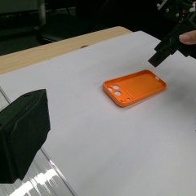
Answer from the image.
What is the distance between the camera and the case at column 135, row 86?
Answer: 41.0 centimetres
Which has the larger distance to the camera, the surface at column 94, row 141 or the surface at column 39, row 122?
Answer: the surface at column 94, row 141
For the surface at column 38, row 80 and the surface at column 194, row 80, which is farther from the camera?
Answer: the surface at column 194, row 80
Distance from the case at column 135, row 86 to the surface at column 57, row 92?
Answer: 17.7 centimetres
Which is the more distant of the surface at column 149, row 110 and the surface at column 142, row 77?
Answer: the surface at column 142, row 77
How far off is the surface at column 142, row 77 from the surface at column 94, row 141?
Answer: 22.8 centimetres
Estimate the camera's range to the surface at column 57, row 92.
Answer: 36.3 centimetres
How far is the surface at column 38, row 80 from the surface at column 149, row 110?
Answer: 24.2 centimetres
